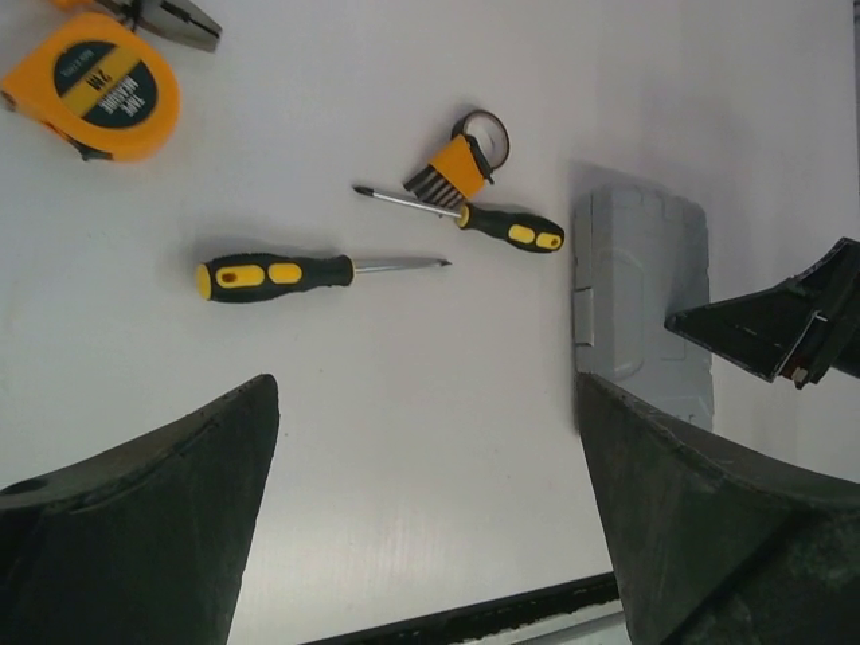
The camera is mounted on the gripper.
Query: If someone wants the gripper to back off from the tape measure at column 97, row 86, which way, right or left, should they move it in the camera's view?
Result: right
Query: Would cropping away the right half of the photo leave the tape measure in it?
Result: yes
